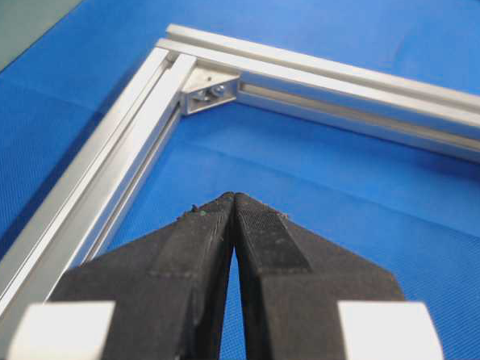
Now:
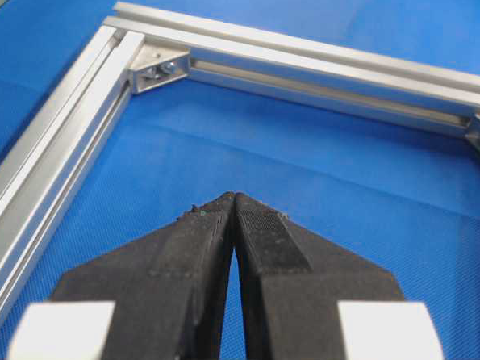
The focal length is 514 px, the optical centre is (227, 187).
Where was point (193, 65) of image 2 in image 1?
[241, 89]
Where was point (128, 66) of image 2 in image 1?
[180, 88]
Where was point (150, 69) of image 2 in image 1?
[201, 91]
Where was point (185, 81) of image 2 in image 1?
[235, 104]
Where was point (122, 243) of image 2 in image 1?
hidden
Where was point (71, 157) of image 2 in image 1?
[124, 176]
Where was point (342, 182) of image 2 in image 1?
[388, 210]
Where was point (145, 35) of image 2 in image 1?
[197, 58]
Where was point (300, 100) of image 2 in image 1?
[347, 127]
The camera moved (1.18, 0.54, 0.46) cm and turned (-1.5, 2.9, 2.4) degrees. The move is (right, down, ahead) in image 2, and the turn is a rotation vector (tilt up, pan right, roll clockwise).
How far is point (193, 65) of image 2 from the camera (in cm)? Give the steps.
Same point in image 1: (241, 89)
Lens distortion: small
Without the rotation = (241, 89) rotated by (1.5, -2.9, -2.4) degrees = (211, 75)
Parallax in x = 211 - 193 = 18 px
Pixels from centre = 211 - 227 = -16 px
Depth = (focal length · move right - pixels from centre · move ahead) / parallax = (514 · 1.18 - (-16) · 0.46) / 18 = (606.52 - (-7.36)) / 18 = 613.88 / 18 = 34.1 cm
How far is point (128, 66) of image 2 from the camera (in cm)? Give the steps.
Same point in image 1: (180, 88)
Lens distortion: small
Without the rotation = (180, 88) rotated by (1.5, -2.9, -2.4) degrees = (149, 76)
Parallax in x = 149 - 128 = 21 px
Pixels from centre = 149 - 227 = -78 px
Depth = (focal length · move right - pixels from centre · move ahead) / parallax = (514 · 1.18 - (-78) · 0.46) / 21 = (606.52 - (-35.88)) / 21 = 642.4 / 21 = 30.6 cm
